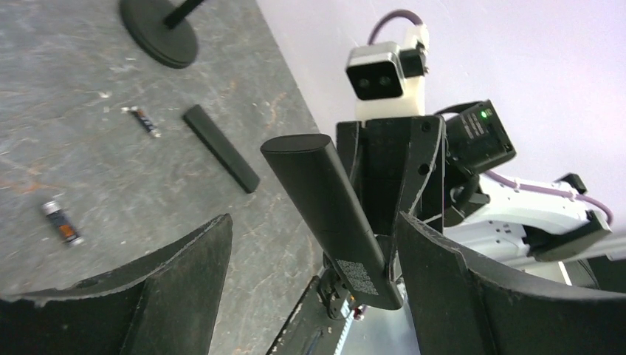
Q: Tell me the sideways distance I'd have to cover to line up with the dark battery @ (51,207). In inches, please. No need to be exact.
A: 9 left
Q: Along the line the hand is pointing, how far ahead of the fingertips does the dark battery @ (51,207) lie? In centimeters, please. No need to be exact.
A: 7
